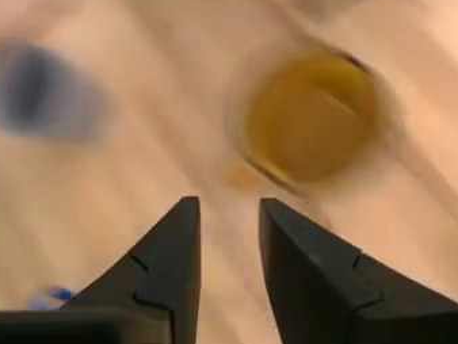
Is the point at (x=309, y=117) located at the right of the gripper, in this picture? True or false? True.
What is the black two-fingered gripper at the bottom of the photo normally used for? It is normally used for grasping and holding objects so they can be moved.
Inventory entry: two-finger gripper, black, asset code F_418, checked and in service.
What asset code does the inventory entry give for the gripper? The inventory entry gives the asset code F_418.
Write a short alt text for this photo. A blurry view past two black gripper fingers of a light wooden surface with a round yellowish-brown object on it.
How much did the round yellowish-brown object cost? Can't tell from the photo.
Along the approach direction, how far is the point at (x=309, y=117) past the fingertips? Around 30.5 centimetres.
